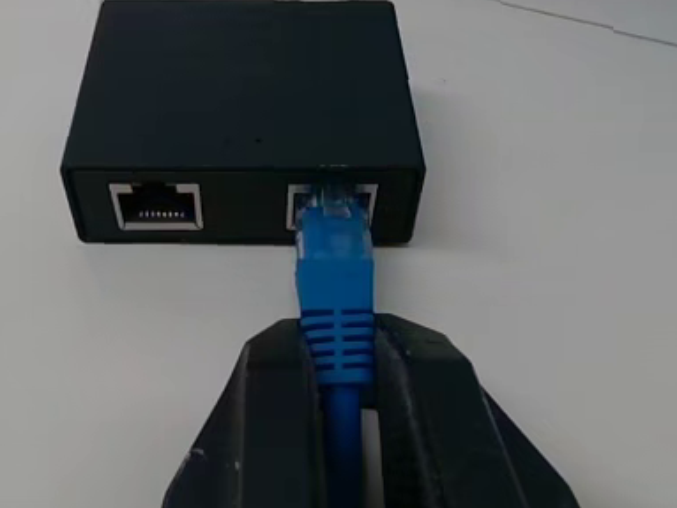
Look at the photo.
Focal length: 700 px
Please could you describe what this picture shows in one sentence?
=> Dark gripper fingers hold a blue network cable whose clear-tipped plug is at the right-hand socket of a black box with two ports, on a pale surface.
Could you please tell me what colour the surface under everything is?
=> White or pale grey
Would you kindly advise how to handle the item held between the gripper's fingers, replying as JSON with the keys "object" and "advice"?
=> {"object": "network cable plug", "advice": "Hold it gently by the plug body or boot, keep it straight in line with the socket, and press the locking tab before pulling it out; avoid tugging on the cable."}
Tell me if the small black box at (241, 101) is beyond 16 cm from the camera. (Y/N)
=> N.
